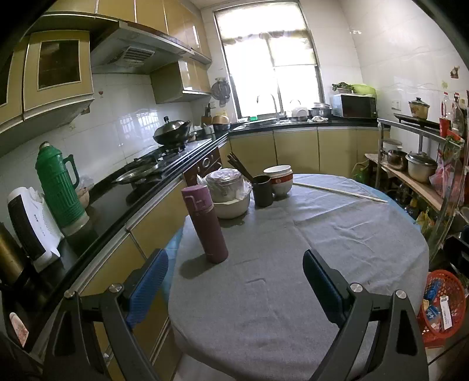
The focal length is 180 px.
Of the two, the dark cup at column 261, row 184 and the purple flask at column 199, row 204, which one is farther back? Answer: The dark cup
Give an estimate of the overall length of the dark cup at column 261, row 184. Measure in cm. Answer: Approximately 12.9 cm
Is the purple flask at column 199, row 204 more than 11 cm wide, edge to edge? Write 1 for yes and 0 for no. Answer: 0
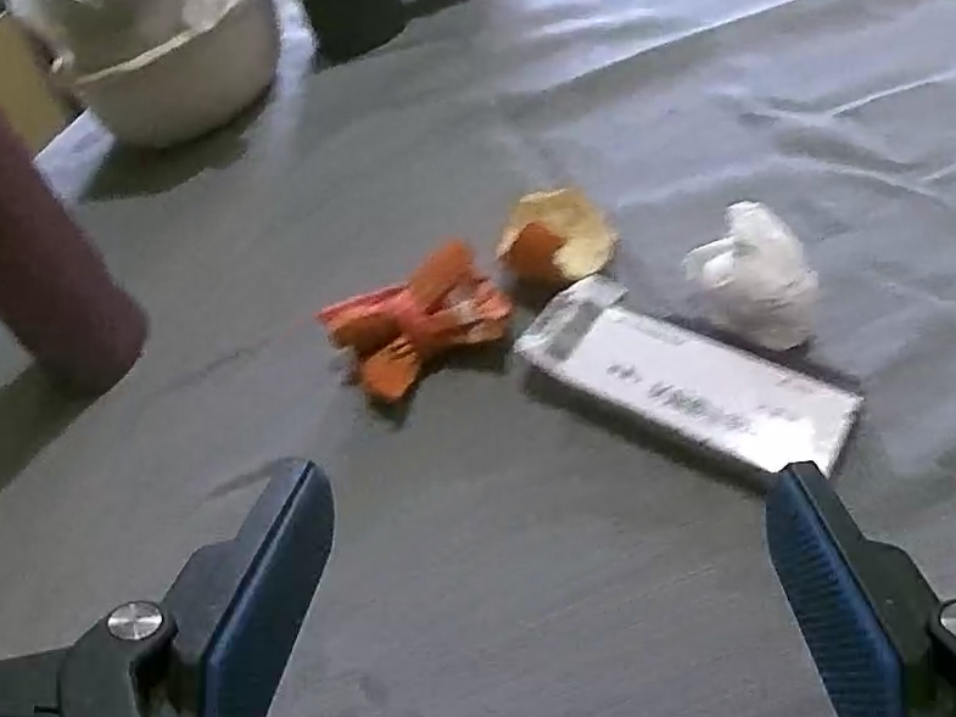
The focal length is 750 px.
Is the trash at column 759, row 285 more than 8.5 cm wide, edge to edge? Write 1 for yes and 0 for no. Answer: 0
